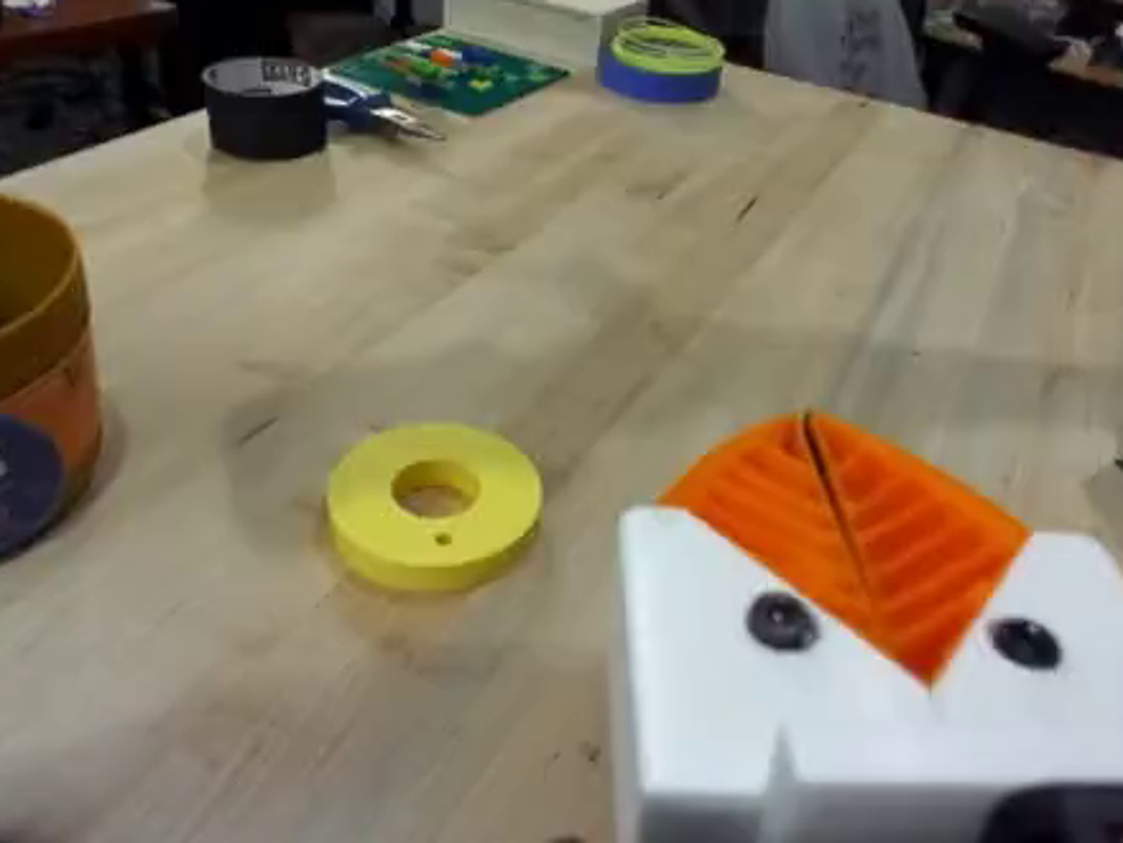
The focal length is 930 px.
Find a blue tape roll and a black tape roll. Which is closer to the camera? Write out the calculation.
Blue tape roll: at (649, 88), depth ≈ 86.0 cm
Black tape roll: at (264, 90), depth ≈ 66.4 cm
Comparison: 66.4 < 86.0
Closer to the camera: black tape roll
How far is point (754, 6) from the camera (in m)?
1.691
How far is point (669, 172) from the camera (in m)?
0.729
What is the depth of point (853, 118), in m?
0.881
